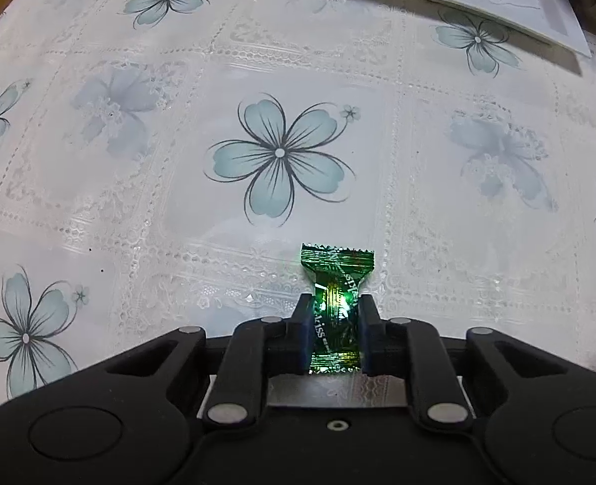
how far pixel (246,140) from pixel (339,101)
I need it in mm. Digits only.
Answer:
61
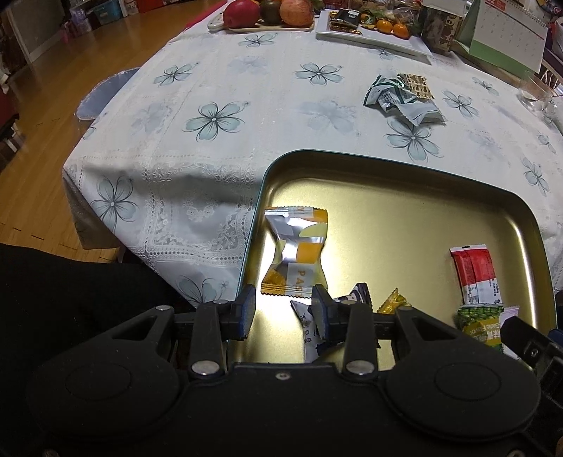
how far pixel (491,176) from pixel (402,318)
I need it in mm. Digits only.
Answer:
312
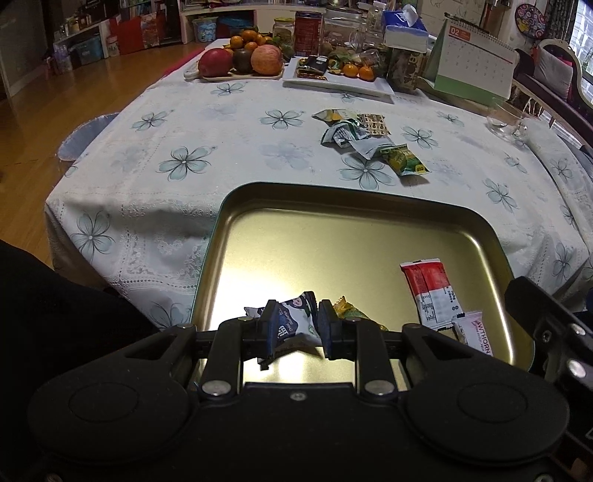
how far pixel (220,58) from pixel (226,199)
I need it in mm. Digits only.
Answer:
469
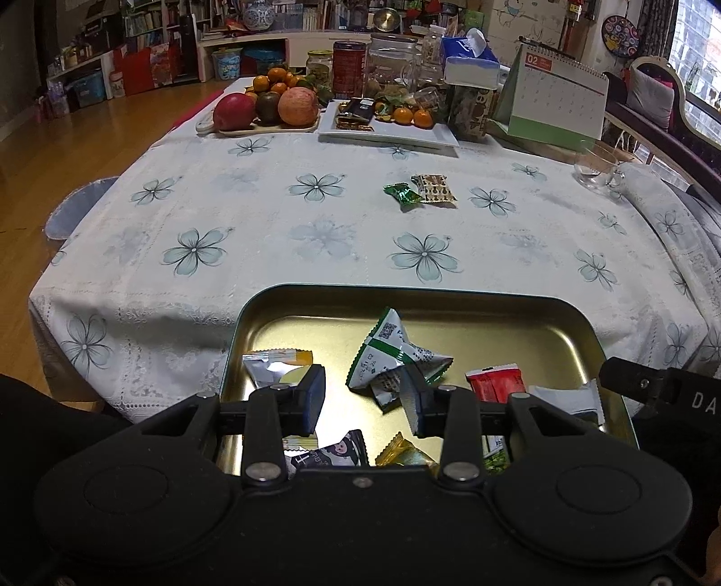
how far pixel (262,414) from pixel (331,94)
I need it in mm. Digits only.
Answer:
744
